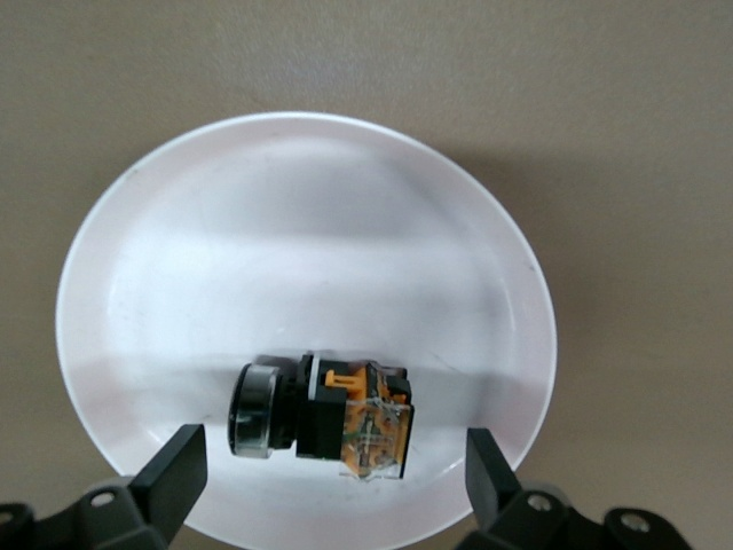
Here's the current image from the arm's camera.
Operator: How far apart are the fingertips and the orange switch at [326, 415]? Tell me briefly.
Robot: Measured from the fingertips, the orange switch at [326, 415] is 11 millimeters away.
